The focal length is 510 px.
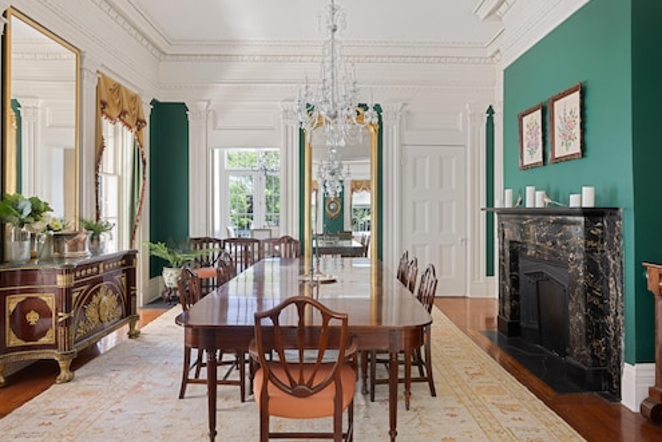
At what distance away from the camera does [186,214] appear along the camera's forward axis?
7.34 metres

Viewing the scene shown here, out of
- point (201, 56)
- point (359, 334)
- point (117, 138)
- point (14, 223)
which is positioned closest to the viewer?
point (359, 334)

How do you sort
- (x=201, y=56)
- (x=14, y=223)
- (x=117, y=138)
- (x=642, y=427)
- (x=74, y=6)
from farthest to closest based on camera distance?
(x=201, y=56) → (x=117, y=138) → (x=74, y=6) → (x=14, y=223) → (x=642, y=427)

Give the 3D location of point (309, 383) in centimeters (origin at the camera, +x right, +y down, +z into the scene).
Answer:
(-9, 72, 227)

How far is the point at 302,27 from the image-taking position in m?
6.34

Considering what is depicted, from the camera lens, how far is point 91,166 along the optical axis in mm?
5144

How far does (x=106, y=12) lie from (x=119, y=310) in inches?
122

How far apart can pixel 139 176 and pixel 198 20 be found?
2.04 metres

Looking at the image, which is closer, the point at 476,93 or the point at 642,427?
the point at 642,427

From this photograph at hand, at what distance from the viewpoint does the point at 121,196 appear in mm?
6234

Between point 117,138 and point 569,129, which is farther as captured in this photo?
point 117,138

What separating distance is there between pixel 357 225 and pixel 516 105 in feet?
9.32

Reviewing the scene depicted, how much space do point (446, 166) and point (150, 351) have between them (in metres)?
4.70

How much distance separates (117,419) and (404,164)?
5226 millimetres

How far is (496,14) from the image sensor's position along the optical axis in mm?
5521

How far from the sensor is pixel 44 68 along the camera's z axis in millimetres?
4284

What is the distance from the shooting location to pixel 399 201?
7275mm

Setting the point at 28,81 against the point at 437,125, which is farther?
the point at 437,125

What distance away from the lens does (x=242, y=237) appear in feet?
24.2

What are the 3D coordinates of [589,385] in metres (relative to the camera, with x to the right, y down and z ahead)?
(1.82, 1.15, 3.63)

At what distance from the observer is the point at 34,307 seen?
370 centimetres

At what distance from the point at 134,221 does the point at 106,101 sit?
62.3 inches

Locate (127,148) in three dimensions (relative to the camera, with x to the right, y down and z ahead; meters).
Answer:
(-2.49, -0.90, 6.29)
